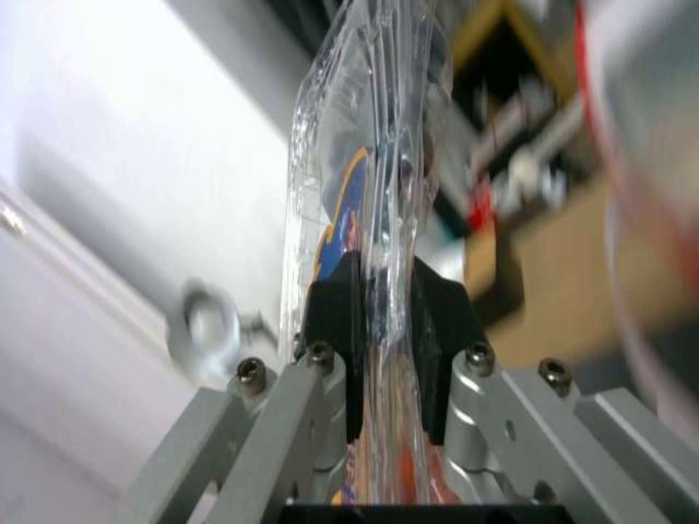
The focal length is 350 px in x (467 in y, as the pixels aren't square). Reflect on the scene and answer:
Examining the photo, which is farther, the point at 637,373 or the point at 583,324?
the point at 583,324

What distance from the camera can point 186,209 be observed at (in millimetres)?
892

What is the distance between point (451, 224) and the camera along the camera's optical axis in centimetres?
87.1

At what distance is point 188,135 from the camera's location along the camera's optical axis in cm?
77.0

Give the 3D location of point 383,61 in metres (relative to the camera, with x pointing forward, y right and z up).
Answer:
(0.131, 0.012, 0.058)

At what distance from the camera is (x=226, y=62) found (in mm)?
680

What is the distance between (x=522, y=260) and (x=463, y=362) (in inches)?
23.20

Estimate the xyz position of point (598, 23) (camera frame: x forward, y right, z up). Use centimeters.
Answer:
(20.3, 14.6, 10.7)

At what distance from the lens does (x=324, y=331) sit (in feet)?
0.321

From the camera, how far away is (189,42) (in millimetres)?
665

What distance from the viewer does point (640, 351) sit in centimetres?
38.1

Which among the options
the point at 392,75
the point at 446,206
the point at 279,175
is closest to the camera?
the point at 392,75

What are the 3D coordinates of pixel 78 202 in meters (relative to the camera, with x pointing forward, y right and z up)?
(0.986, -0.768, 0.139)

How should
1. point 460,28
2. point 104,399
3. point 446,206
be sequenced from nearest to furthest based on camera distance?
point 446,206
point 104,399
point 460,28

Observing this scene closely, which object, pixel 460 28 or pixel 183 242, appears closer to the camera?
pixel 183 242

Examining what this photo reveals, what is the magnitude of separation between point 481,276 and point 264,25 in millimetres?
617

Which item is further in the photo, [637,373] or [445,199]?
[445,199]

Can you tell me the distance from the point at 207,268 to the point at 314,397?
994 mm

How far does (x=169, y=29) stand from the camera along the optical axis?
66.3 centimetres

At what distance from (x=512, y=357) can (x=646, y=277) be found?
0.182m

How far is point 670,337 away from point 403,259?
406 millimetres

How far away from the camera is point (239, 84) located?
68.4 centimetres
